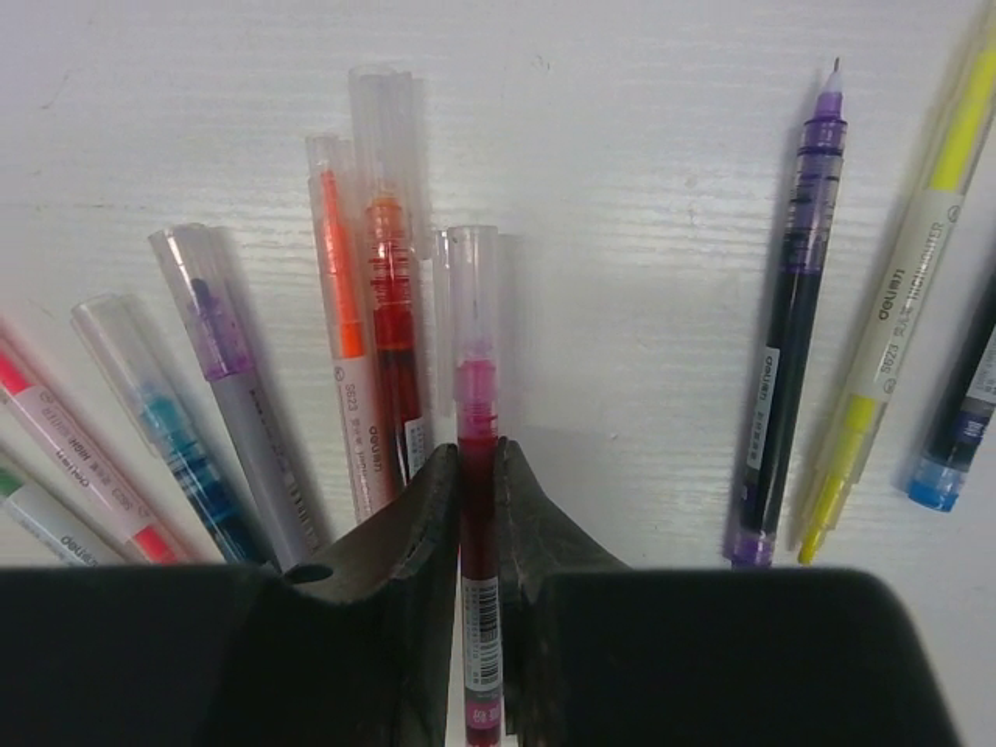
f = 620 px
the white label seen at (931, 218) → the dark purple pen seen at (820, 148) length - 3.0 cm
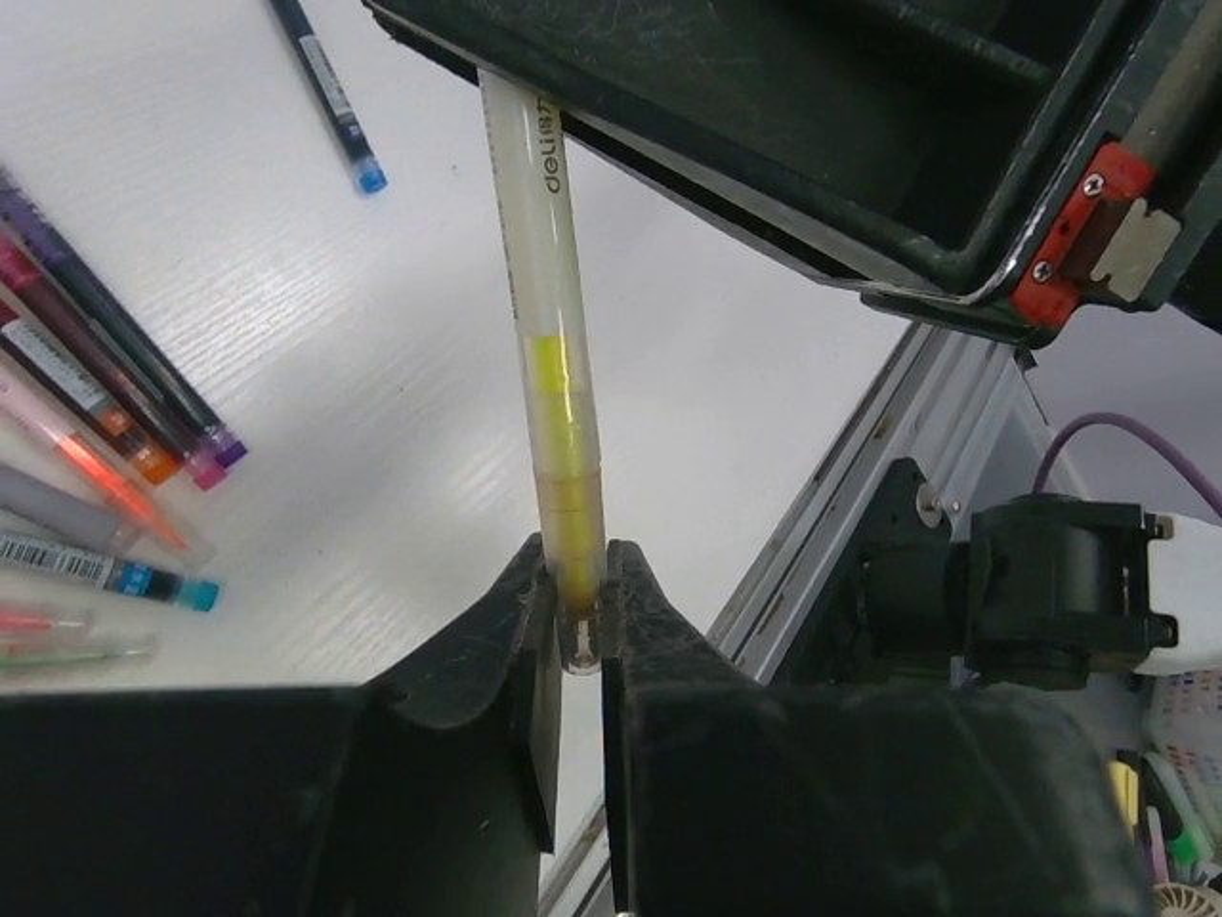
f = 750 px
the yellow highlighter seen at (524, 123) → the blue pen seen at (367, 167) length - 21.9 cm
